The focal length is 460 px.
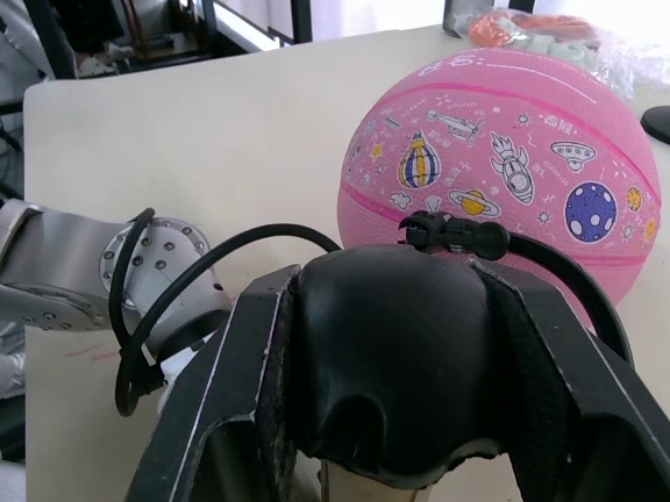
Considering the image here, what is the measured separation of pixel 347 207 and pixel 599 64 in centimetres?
46.8

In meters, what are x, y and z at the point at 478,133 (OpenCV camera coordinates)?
(0.067, -0.055, 0.208)

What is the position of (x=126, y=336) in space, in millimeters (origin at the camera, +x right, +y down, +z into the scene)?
(-105, 43, 229)

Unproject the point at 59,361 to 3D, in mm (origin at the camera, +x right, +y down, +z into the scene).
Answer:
(-179, 72, 296)

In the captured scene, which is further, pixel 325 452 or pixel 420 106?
pixel 420 106

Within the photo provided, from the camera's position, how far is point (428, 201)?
0.21 meters

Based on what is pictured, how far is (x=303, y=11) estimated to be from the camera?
1.46 metres

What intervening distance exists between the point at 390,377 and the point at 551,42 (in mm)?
667

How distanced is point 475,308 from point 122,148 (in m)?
0.52

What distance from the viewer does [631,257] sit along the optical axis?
22.0cm

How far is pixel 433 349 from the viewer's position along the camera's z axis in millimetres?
66

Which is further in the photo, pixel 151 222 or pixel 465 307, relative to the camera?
pixel 151 222

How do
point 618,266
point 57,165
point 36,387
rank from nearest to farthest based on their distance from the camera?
point 618,266
point 36,387
point 57,165

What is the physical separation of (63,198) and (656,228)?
0.48 metres

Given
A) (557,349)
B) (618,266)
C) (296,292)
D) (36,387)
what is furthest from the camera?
(36,387)

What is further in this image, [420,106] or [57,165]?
[57,165]

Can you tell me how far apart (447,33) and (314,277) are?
0.85 metres

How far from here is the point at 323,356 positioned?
0.07 metres

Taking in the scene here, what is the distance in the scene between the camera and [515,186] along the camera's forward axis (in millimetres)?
202

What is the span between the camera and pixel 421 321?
0.224ft

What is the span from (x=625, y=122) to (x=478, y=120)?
74mm

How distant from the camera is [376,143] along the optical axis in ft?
0.78

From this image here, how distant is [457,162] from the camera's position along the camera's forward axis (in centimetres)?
20.9
